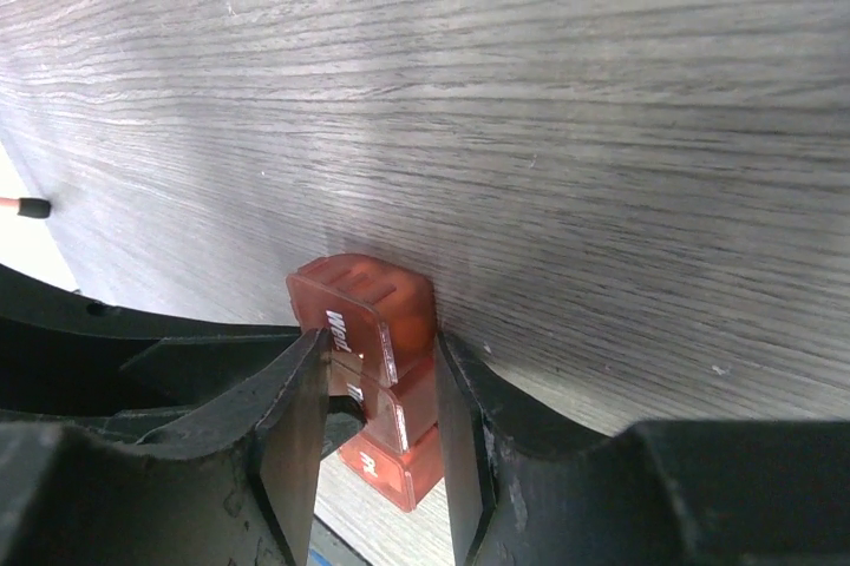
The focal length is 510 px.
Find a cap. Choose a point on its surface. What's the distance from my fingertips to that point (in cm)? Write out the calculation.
Where the fingertips would meet: pixel (379, 342), depth ~ 14.9 cm
Cap: pixel (357, 295), depth ~ 13.6 cm
Forward = object depth - fingertip depth = 13.6 - 14.9 = -1.3 cm
Right of the fingertips ~ -0.6 cm
Down from the fingertips ~ -1.4 cm
Straight-line distance = sqrt(forward**2 + right**2 + down**2) = sqrt((-1.3)**2 + (-0.6)**2 + (-1.4)**2) = 2.0 cm
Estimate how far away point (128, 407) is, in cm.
17.3
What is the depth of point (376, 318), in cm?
13.2
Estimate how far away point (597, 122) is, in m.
0.090
